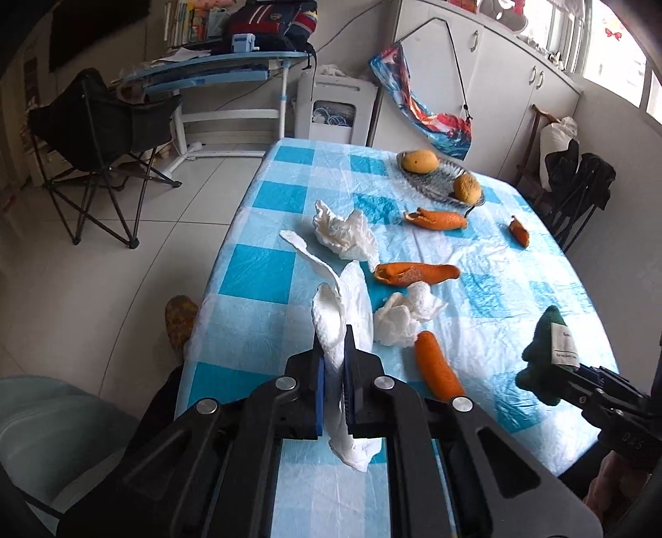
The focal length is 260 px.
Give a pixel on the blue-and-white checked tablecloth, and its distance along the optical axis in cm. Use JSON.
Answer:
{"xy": [265, 269], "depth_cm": 20.5}

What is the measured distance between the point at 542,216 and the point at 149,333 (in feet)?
5.832

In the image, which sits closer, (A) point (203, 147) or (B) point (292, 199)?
(B) point (292, 199)

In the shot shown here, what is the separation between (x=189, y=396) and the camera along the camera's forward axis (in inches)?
5.02

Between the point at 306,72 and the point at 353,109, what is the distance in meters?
0.279

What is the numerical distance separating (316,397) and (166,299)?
0.734 m

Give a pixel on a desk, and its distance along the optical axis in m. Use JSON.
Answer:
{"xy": [215, 75], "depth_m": 0.675}

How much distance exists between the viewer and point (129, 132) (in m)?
0.541

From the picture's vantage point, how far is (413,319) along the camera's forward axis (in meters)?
0.170

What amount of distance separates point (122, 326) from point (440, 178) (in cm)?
85.8

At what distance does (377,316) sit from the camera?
0.183 metres

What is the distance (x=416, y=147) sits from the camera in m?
1.121

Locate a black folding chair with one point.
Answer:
(95, 137)

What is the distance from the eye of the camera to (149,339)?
21.41 inches

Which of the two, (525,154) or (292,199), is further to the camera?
(525,154)

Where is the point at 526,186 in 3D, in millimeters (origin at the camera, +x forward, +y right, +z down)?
(1109, 1156, -482)

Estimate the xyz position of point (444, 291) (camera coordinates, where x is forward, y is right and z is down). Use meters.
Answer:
(0.216, 0.105, 0.020)

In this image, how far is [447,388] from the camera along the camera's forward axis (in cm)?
14.2

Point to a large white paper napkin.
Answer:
[344, 315]

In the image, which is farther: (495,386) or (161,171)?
(161,171)

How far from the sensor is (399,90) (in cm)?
87.6

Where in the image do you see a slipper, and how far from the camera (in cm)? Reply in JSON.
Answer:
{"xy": [180, 319], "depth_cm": 49.6}

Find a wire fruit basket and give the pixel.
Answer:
[430,186]
